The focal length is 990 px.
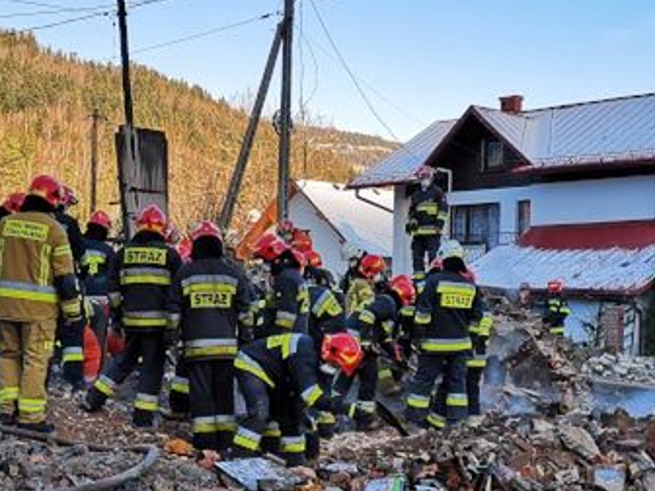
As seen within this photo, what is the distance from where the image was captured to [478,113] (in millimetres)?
30348

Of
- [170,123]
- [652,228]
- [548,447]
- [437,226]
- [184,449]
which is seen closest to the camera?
[184,449]

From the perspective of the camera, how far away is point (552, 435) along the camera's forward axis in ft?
32.0

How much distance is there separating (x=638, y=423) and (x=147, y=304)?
5838 mm

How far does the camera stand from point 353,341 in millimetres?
7399

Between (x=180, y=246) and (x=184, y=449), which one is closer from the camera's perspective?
(x=184, y=449)

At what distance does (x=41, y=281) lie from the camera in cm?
747

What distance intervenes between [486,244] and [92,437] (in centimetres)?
2382

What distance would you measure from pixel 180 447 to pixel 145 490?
989 mm

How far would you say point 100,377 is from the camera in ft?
30.1

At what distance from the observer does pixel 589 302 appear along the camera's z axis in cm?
2589

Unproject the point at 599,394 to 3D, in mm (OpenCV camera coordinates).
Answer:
(4031, 2212, 14359)

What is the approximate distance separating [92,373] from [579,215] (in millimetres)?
20217

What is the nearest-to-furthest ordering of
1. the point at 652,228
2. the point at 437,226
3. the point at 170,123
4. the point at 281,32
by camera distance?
1. the point at 437,226
2. the point at 281,32
3. the point at 652,228
4. the point at 170,123

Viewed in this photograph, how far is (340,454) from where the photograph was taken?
848 cm

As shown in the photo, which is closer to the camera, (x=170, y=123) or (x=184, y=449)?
(x=184, y=449)

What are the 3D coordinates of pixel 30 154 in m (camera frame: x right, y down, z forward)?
(-19.41, -5.86, 65.66)

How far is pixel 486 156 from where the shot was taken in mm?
31379

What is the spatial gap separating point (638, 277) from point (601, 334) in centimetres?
182

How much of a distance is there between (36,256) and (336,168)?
6817 cm

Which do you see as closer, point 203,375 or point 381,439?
point 203,375

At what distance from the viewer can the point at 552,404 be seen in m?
12.7

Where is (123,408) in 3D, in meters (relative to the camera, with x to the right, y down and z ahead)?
(-1.99, 1.60, 9.64)
